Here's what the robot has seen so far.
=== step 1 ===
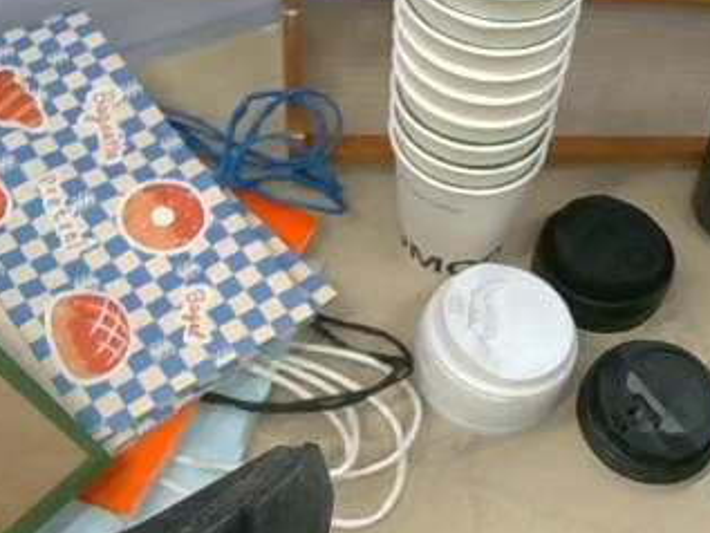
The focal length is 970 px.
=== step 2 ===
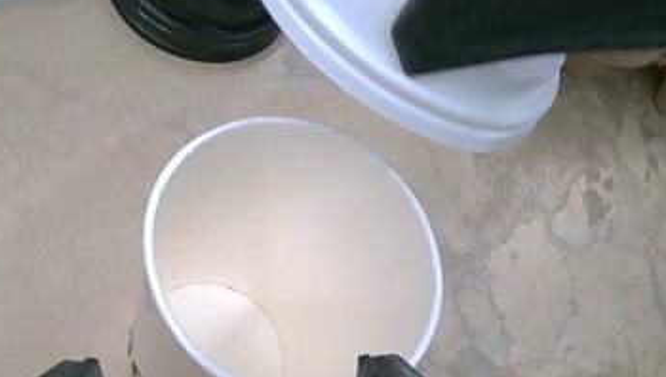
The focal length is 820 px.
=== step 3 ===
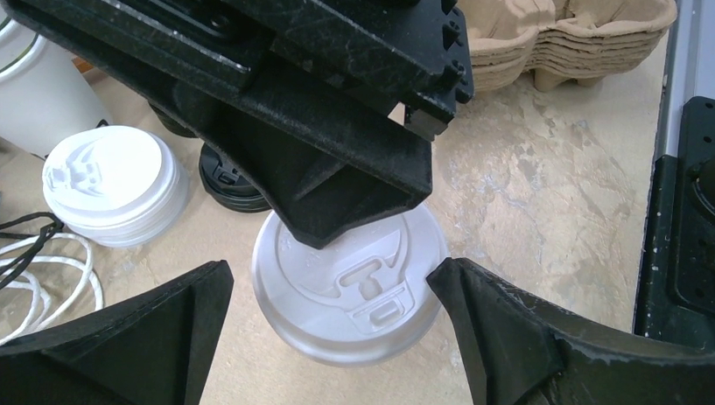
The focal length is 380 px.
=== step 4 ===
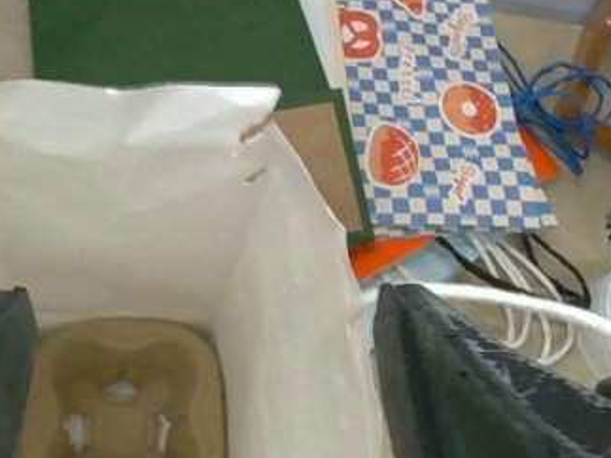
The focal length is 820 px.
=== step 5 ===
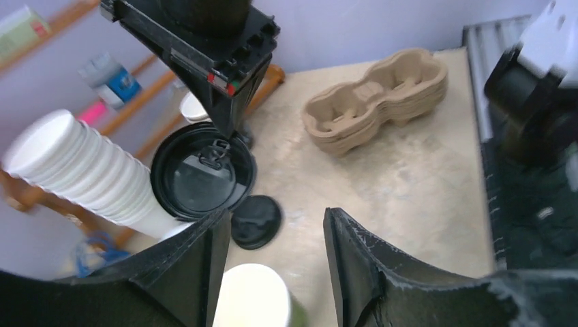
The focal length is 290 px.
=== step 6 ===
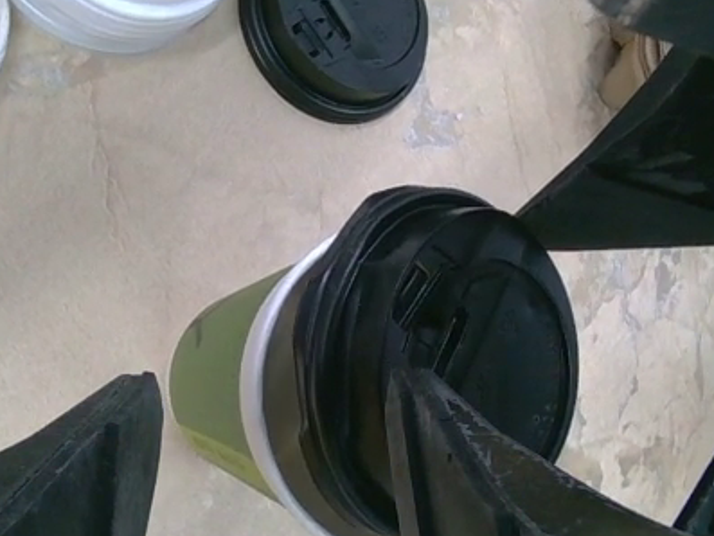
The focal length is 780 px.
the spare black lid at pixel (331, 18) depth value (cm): 32
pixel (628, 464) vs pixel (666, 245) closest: pixel (666, 245)
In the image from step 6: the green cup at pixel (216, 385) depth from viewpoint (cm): 21
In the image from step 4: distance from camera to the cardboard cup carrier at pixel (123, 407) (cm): 46
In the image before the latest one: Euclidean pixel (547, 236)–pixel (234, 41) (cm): 36
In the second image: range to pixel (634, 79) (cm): 50
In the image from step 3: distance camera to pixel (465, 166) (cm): 32
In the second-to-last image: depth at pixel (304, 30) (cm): 62
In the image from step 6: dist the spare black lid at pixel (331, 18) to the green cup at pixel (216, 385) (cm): 18
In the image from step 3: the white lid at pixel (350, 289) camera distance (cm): 15
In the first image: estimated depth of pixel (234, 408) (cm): 55
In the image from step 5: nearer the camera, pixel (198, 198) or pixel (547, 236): pixel (198, 198)
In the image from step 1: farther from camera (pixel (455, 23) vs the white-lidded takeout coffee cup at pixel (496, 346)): white-lidded takeout coffee cup at pixel (496, 346)
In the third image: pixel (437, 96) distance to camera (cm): 9
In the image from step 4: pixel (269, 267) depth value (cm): 35
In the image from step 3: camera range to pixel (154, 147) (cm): 29
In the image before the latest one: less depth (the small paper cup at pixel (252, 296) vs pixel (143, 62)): small paper cup at pixel (252, 296)
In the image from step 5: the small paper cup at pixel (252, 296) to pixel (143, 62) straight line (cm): 52
